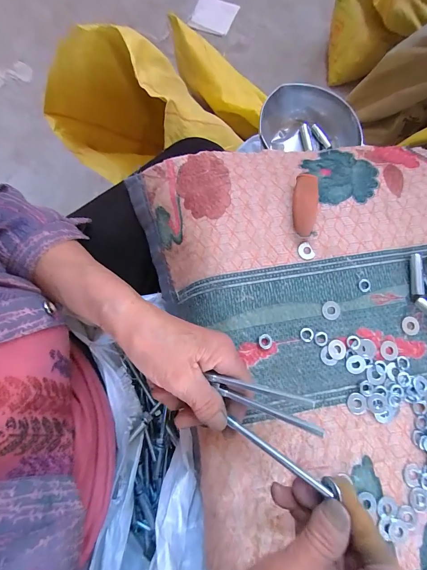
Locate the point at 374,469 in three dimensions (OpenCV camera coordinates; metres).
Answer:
(0.151, 0.169, 0.261)

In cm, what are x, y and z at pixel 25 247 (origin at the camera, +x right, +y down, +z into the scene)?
(-16.0, -3.5, 27.2)

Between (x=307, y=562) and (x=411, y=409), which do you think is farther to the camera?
(x=411, y=409)

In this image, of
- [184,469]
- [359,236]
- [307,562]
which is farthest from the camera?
[184,469]

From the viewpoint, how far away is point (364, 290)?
11.08 inches

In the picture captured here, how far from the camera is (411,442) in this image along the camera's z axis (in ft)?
0.855

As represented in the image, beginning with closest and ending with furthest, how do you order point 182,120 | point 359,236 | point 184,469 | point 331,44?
point 359,236
point 184,469
point 182,120
point 331,44

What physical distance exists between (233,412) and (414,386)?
7.03 inches

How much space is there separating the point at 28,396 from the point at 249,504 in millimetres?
199

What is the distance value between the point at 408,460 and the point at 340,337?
12.5cm

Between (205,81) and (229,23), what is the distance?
391mm

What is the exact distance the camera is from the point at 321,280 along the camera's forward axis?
289 millimetres

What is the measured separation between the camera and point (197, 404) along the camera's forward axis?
0.229 meters

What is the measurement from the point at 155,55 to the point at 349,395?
581mm

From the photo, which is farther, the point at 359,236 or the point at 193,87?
the point at 193,87

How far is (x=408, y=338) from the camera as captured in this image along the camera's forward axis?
275 mm

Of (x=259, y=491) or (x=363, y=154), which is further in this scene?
(x=363, y=154)

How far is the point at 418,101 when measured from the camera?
1.898 ft

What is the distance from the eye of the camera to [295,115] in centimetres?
39.3

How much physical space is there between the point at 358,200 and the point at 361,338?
0.483ft

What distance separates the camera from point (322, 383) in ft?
0.905

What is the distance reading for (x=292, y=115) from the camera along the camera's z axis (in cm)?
39.2

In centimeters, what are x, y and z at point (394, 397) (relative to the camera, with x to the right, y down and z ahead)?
(17.6, 10.6, 26.3)
